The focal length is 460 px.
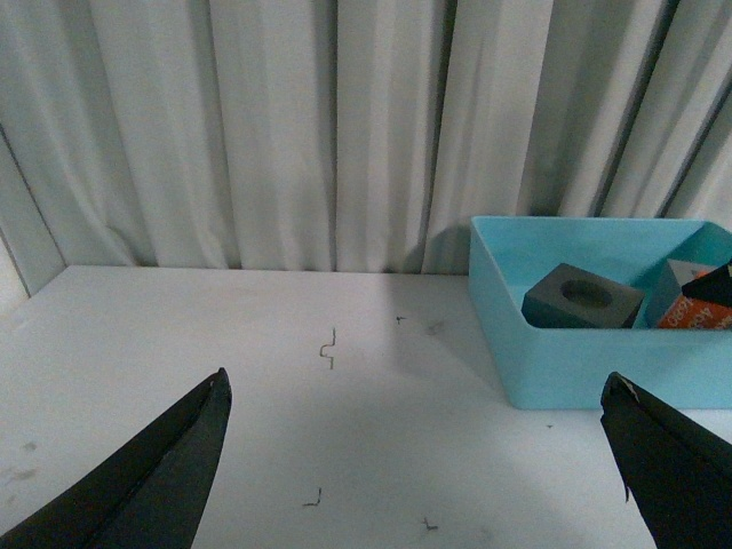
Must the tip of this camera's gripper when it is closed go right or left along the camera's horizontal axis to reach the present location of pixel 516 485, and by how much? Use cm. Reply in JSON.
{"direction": "right", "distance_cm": 11.4}

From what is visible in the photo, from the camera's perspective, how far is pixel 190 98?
1.704 feet

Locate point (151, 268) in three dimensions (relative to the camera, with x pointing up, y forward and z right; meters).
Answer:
(0.019, 0.652, -0.307)

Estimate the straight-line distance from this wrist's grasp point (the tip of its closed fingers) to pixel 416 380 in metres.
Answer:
0.383

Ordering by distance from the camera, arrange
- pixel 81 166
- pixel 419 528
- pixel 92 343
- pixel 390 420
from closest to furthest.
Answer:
1. pixel 419 528
2. pixel 390 420
3. pixel 92 343
4. pixel 81 166

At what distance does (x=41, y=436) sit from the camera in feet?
1.331

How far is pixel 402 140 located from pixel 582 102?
213mm

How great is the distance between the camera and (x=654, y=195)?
57.7 cm

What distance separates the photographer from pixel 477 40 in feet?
1.530

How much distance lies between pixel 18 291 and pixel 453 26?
0.616 meters

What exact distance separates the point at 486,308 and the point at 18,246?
1.930ft

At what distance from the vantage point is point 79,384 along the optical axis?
1.511 feet

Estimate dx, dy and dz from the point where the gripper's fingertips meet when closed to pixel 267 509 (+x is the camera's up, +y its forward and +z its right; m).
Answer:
(-0.154, 0.248, -0.085)

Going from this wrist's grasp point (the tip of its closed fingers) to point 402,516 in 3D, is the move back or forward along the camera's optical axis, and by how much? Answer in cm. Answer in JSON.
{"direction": "forward", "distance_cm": 24.4}

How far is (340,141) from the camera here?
53.4 cm

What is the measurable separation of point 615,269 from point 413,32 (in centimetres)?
40.4

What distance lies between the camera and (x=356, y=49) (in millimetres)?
476

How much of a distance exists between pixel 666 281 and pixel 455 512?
36.6 centimetres

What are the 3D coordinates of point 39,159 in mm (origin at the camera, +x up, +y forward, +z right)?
(151, 561, -405)

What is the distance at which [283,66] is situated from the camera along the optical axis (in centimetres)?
49.4

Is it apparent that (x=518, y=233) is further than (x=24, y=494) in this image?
Yes

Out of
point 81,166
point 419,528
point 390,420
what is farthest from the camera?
point 81,166

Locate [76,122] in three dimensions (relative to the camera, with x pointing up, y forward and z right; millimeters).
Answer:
(190, 541, -347)

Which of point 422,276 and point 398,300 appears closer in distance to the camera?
point 398,300

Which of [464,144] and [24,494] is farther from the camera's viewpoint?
[464,144]

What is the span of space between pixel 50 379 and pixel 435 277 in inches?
18.53

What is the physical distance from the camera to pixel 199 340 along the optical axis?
1.712ft
